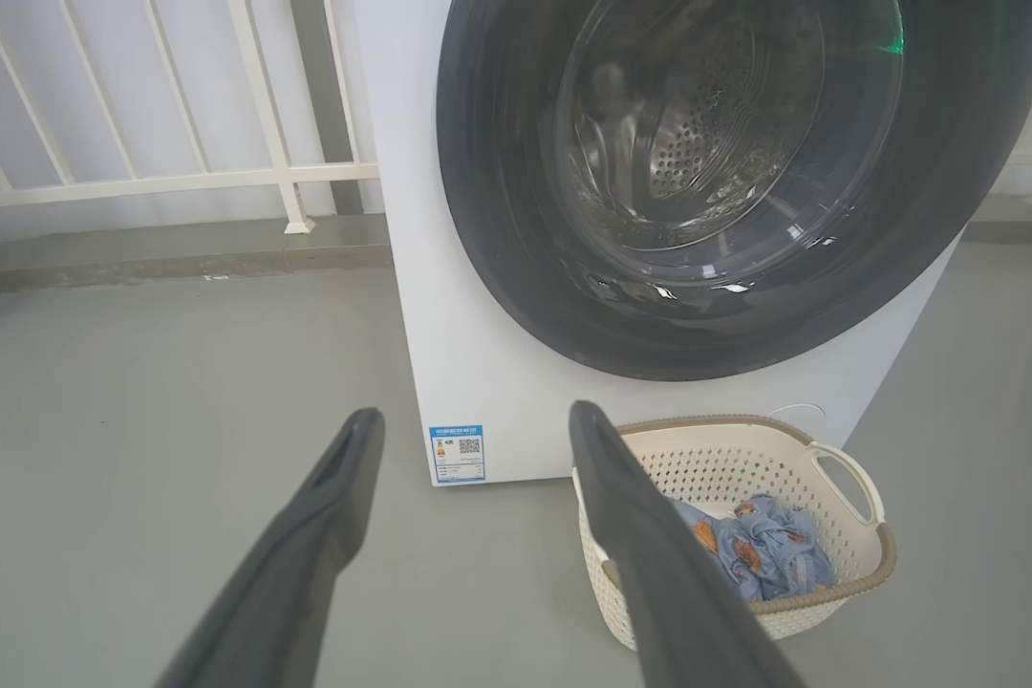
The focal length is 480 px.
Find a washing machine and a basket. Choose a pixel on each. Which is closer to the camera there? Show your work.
Washing machine: pixel (687, 173), depth ~ 46.1 cm
Basket: pixel (717, 460), depth ~ 58.1 cm
Compare the depths: 46.1 < 58.1
Answer: washing machine
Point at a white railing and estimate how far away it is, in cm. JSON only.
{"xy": [284, 175], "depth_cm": 110.9}
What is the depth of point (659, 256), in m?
0.488
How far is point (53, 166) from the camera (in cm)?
105.4
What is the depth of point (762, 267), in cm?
46.9
